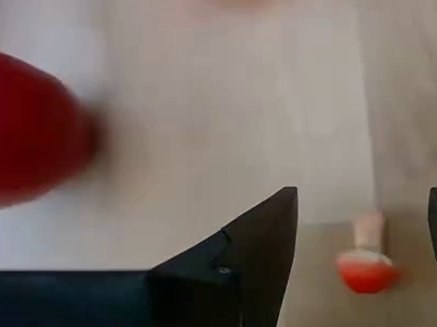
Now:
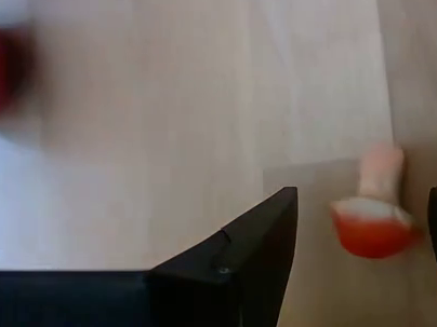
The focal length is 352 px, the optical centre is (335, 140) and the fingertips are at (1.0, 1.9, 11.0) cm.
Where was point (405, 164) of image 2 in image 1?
[386, 227]
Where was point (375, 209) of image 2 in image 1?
[367, 256]
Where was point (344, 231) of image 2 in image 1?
[345, 273]
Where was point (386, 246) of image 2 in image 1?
[377, 284]
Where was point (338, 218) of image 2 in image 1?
[341, 264]
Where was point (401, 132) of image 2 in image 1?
[383, 203]
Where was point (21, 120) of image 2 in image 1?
[89, 183]
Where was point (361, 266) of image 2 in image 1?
[357, 301]
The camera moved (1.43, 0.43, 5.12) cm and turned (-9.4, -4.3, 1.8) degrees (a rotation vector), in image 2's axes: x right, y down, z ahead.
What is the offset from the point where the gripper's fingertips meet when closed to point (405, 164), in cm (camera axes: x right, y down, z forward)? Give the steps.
Same point in image 1: (386, 227)
Lens distortion: small
With the camera's turn undone = (386, 227) rotated by (9.4, 4.3, -1.8) degrees = (413, 166)
Disparity in x = 413 − 405 = 8 px, too small to triangulate
Depth by eye ≈ 11.5 cm
Right of the camera = (x − centre x) × depth ÷ focal length = (405 − 335) × 11.5 ÷ 352 = 2.3 cm
Down from the camera = (y − centre y) × depth ÷ focal length = (164 − 140) × 11.5 ÷ 352 = 0.8 cm
From the fingertips = (right, down, depth) − fingertips = (2.3, 0.8, 11.5) − (1.0, 1.9, 11.0) = (1.3, -1.1, 0.5) cm
Between the fingers? maybe
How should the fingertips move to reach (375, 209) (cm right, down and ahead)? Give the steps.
Same point in image 1: (367, 256)
Lens distortion: small
With the camera's turn undone = (367, 256) rotated by (9.4, 4.3, -1.8) degrees = (395, 194)
Disparity in x = 395 − 375 = 20 px
Pixels from centre = 395 − 335 = 60 px
Depth = (focal length × move right − pixels from centre × move ahead) ÷ disparity = (352 × 1.43 − 60 × 5.12) ÷ 20 = (503.36 − 307.2) ÷ 20 = 196.16 ÷ 20 = 9.8 cm
Right of the camera = (x − centre x) × depth ÷ focal length = (375 − 335) × 9.8 ÷ 352 = 1.1 cm
Down from the camera = (y − centre y) × depth ÷ focal length = (209 − 140) × 9.8 ÷ 352 = 1.9 cm
From the fingertips = (right, down, depth) − fingertips = (1.1, 1.9, 9.8) − (1.0, 1.9, 11.0) = (0.1, 0.0, -1.2) cm
Between the fingers? yes
